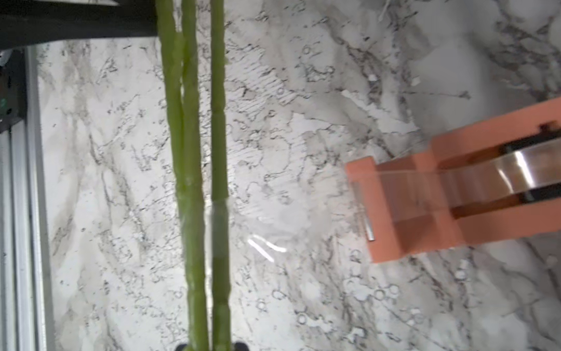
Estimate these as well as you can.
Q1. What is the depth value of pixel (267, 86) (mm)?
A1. Close to 259 millimetres.

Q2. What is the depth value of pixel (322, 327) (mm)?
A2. Close to 222 millimetres.

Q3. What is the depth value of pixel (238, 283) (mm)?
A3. Close to 242 millimetres.

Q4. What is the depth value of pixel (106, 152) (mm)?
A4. Close to 299 millimetres.

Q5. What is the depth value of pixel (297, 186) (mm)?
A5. Close to 240 millimetres.

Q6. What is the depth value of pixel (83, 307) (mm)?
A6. Close to 281 millimetres.

